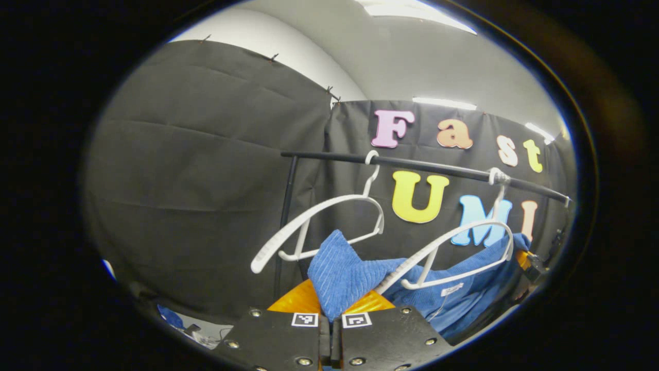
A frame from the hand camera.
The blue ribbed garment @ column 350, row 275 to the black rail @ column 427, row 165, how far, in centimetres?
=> 24.0 centimetres
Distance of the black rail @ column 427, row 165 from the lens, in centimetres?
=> 24.3 centimetres
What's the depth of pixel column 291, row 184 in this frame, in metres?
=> 0.438 metres
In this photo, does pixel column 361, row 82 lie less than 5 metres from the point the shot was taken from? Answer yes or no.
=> Yes
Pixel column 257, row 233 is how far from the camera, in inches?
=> 31.8 inches
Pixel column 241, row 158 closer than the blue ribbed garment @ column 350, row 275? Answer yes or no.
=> No
